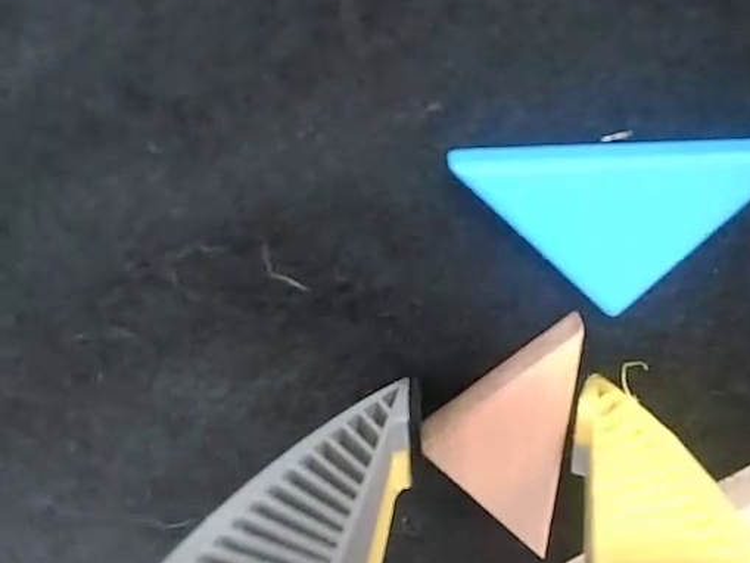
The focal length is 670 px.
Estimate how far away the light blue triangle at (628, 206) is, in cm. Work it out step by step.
True size ≈ 2.8 cm
Edges: (621, 133), (638, 297)
Size in pixels = √((638 - 621)² + (297 - 133)²) = 165 px
Depth = focal length · true size / size in pixels = 670 · 2.8 / 165 = 11.4 cm
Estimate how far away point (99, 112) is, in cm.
10.7
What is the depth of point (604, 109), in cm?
10.5
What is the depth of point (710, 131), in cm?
10.7
